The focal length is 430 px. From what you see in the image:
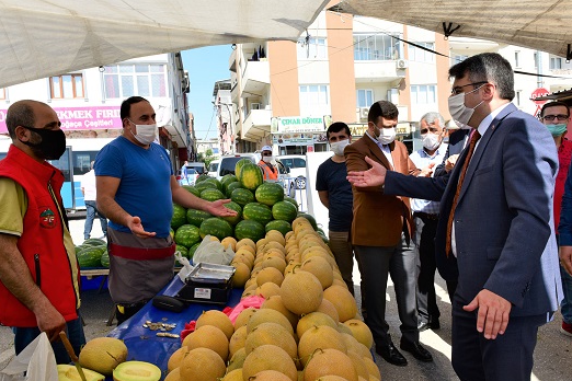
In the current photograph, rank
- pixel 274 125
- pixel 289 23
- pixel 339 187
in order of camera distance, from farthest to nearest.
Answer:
pixel 274 125 → pixel 339 187 → pixel 289 23

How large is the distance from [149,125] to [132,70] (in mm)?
25905

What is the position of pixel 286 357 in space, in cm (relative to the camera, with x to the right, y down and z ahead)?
(0, 62, 159)

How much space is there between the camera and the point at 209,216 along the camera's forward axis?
561 cm

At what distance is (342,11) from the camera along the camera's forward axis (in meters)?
4.14

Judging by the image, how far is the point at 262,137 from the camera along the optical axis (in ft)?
128

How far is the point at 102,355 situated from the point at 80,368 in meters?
0.15

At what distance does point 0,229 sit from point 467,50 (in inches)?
1620

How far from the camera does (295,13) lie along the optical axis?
11.0 feet

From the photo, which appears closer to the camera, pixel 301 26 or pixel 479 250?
pixel 479 250

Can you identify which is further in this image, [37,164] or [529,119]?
[37,164]

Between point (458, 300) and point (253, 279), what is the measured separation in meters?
1.35

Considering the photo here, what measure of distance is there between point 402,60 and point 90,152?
928 inches

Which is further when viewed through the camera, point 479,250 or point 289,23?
point 289,23

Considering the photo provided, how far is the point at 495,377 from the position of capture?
2169 mm

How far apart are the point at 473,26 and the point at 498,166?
3010mm

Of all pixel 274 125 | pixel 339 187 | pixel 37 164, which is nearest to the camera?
pixel 37 164

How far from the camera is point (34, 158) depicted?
253 centimetres

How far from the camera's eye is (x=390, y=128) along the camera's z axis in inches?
154

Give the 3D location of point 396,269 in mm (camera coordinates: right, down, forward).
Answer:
(1061, 767, 4162)

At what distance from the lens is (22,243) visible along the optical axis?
2.32 metres

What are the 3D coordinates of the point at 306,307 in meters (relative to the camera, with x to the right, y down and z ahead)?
(0.10, 0.55, 2.03)

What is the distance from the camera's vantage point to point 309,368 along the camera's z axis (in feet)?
5.14
